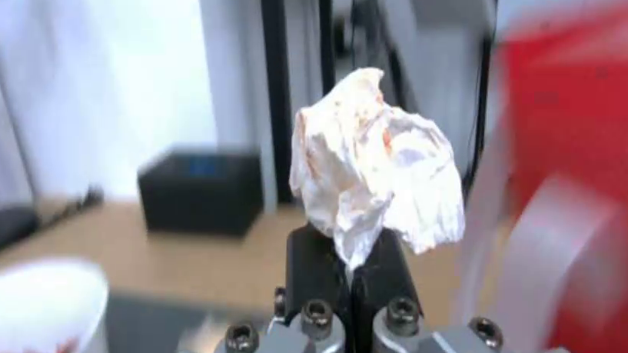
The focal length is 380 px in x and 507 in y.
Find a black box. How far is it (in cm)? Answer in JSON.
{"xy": [194, 192], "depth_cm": 66.3}
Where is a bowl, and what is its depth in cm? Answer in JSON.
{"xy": [35, 306], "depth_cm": 46.4}
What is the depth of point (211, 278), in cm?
60.0
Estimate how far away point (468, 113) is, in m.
2.721
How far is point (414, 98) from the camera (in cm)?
280.0
